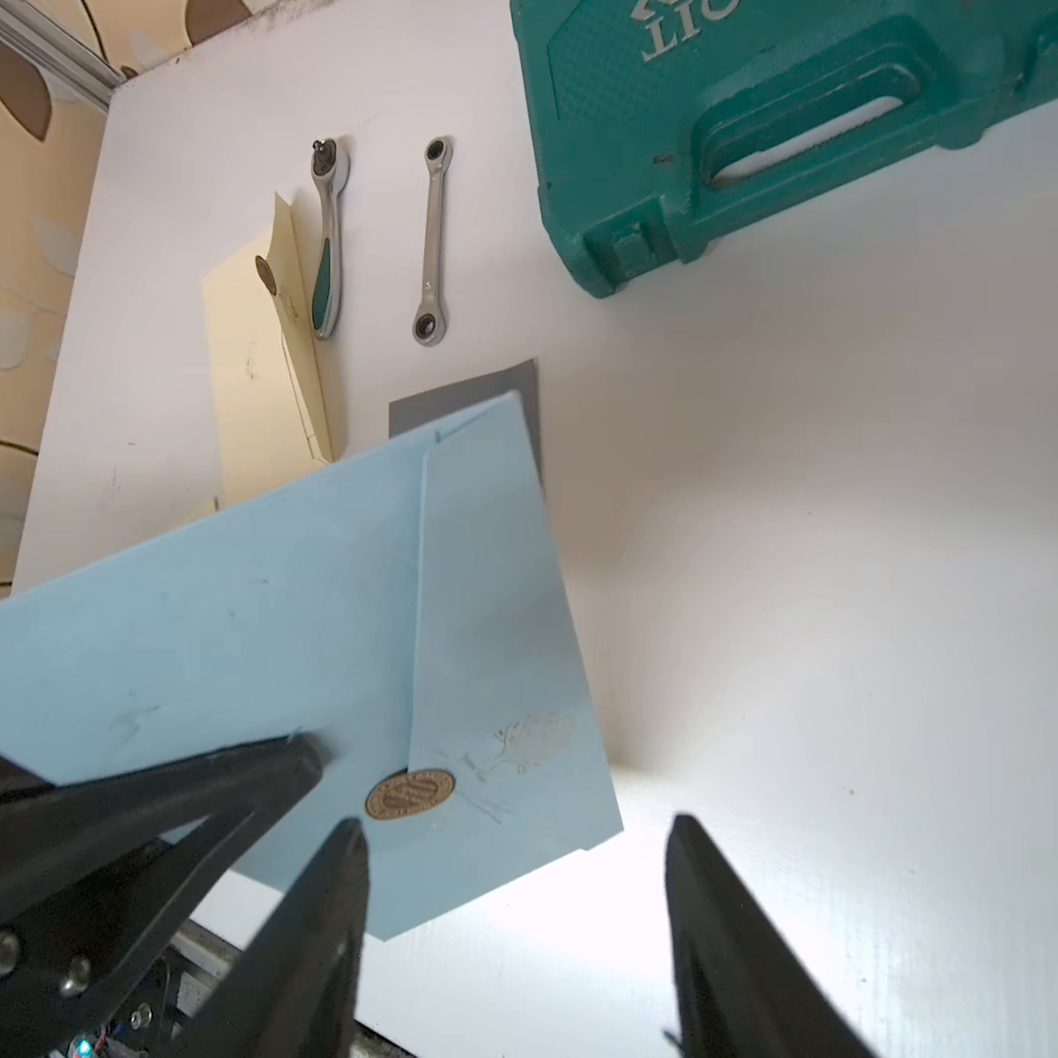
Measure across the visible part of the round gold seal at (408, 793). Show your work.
Real span ≈ 2.8 cm
Edge pixels: (365, 805), (455, 781)
Apparent span = sqrt((455 - 365)^2 + (805 - 781)^2) = 93 px
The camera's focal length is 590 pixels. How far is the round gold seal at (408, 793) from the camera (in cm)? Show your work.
Depth = focal length * real span / apparent span = 590 * 2.8 / 93 = 17.8 cm
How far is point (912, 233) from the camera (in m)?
0.269
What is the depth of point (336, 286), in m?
0.439
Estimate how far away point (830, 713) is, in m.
0.255
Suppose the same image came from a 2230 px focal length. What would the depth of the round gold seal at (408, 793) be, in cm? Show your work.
Depth = focal length * real span / apparent span = 2230 * 2.8 / 93 = 67.1 cm
